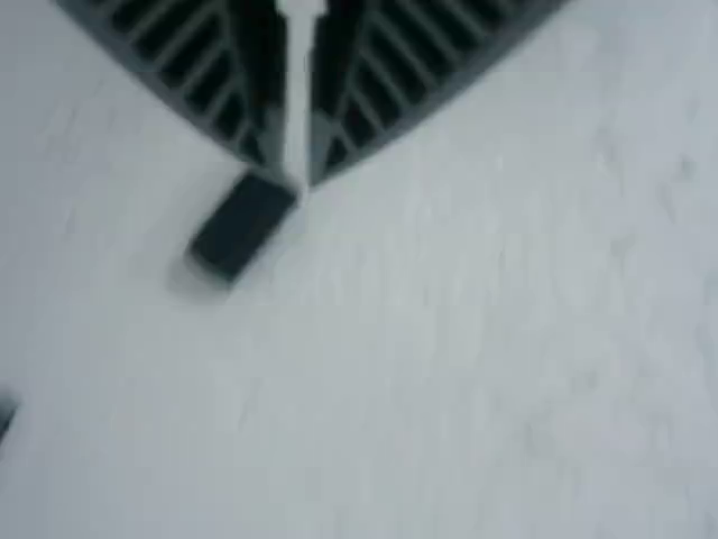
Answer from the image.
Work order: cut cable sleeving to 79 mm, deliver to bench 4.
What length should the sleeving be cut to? The sleeving should be cut to 79 mm.
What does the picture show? It shows a dark rectangular block on a pale surface near the tips of a ribbed two-fingered gripper.
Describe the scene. Two dark, ribbed gripper fingers reach in from the top and taper towards each other over a pale, faintly marked surface. A dark rectangular block lies just below their tips, and part of another dark object shows at the left edge.
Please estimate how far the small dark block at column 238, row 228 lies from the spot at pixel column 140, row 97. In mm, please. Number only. 105
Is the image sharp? No, the whole picture is rather blurry.
